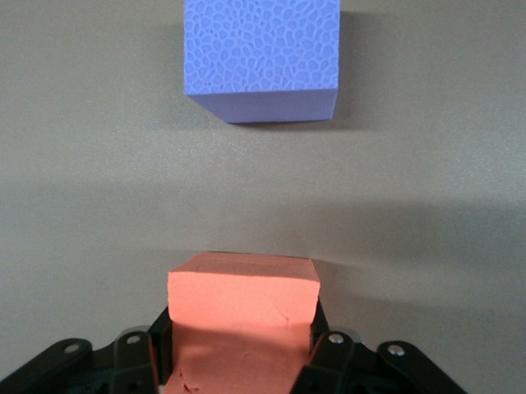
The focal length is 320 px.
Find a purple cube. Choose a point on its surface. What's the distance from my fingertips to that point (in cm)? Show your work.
Where the fingertips would meet: at (245, 320), depth ≈ 16.4 cm
Purple cube: at (261, 57), depth ≈ 12.1 cm
Ahead = object depth - fingertip depth = 12.1 - 16.4 = -4.3 cm
Right of the fingertips ≈ 0.9 cm
Down from the fingertips ≈ -11.7 cm
Total distance = sqrt(ahead^2 + right^2 + down^2) = sqrt((-4.3)^2 + 0.9^2 + (-11.7)^2) = 12.5 cm
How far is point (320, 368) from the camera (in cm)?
9.2
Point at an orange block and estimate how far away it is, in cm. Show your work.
Position in the image: (242, 309)
Edge pixels: (173, 322), (309, 326)
Size in pixels = sqrt((309 - 173)^2 + (326 - 322)^2) = 136 px
Actual size ≈ 5.6 cm
Depth = focal length * actual size / size in pixels = 320 * 5.6 / 136 = 13.2 cm
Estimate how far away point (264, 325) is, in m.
0.129
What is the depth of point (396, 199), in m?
0.173
